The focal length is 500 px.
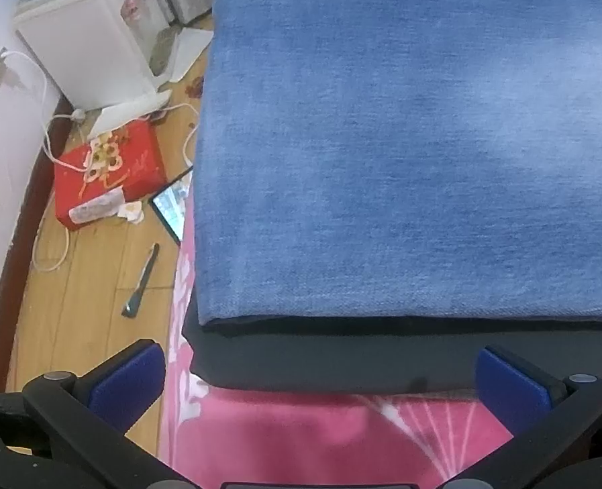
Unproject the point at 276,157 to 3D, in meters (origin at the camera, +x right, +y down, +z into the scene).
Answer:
(-0.013, -0.044, 0.256)

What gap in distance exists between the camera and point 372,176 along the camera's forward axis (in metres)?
0.244

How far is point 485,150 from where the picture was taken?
0.765ft

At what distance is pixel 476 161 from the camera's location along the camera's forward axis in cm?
23.3

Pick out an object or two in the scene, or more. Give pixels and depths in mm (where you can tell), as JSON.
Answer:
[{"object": "water dispenser", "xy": [83, 23]}, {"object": "folded dark grey garment", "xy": [439, 359]}, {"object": "folded blue denim garment", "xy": [425, 143], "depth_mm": 242}, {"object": "red box", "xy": [111, 171], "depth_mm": 1015}]

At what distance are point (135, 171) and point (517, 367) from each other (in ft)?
3.277

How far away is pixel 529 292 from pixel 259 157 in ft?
0.493

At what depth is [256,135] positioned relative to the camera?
261mm

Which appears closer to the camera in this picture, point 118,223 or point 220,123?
point 220,123

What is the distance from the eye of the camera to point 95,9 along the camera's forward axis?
0.985m

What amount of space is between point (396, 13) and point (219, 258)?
0.544 ft

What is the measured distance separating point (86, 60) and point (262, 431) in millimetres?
1071

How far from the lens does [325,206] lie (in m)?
0.246

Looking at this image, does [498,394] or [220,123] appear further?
[220,123]

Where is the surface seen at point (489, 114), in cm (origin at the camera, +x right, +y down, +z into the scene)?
(9.5, -6.6, 23.6)

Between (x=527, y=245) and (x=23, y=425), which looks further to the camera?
(x=527, y=245)

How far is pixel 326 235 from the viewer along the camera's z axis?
0.242m

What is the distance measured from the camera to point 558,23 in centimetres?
23.6
